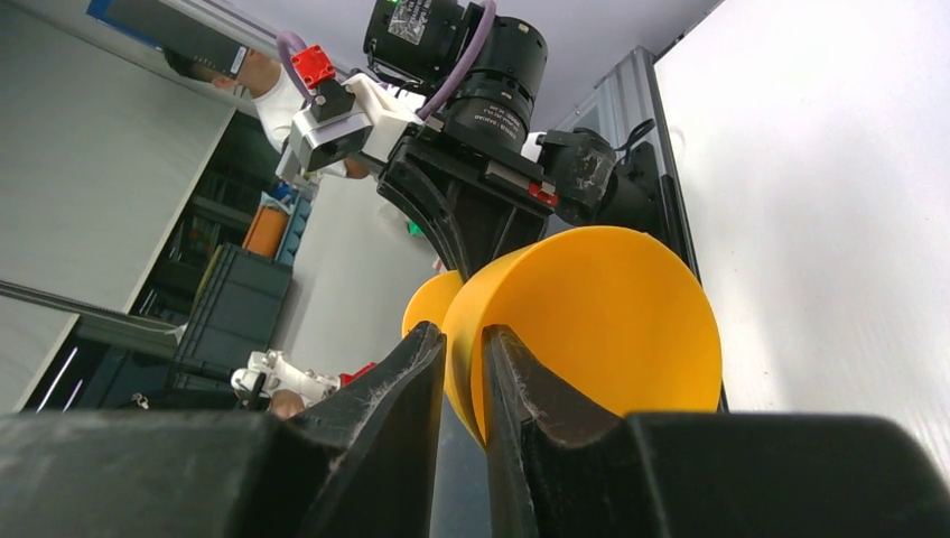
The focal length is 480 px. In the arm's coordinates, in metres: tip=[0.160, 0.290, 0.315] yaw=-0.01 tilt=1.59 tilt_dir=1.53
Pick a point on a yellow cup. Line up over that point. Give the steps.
Yellow cup: at (595, 294)
Where the gripper would land: (931, 496)
Offset right in the image ≈ 0.025 m (measured in the arm's xy plane; from this camera angle, the point appears left of the landing spot)
Offset up in the image ≈ 0.009 m
Image right, in the arm's axes = (cos(yaw), sin(yaw)) = (cos(-0.01), sin(-0.01)) = (1.000, -0.010)
Image up, in the arm's axes = (-sin(yaw), cos(yaw)) = (0.010, 1.000)
Move = offset right × image right + offset up × image up = 0.025 × (1.000, -0.010) + 0.009 × (0.010, 1.000) = (0.025, 0.009) m
New position = tip + move = (0.160, 0.290) + (0.025, 0.009) = (0.185, 0.299) m
Length of the move = √(0.025² + 0.009²) = 0.027 m
Lined up to begin with (within 0.02 m)? 0.027 ≥ 0.02, so no
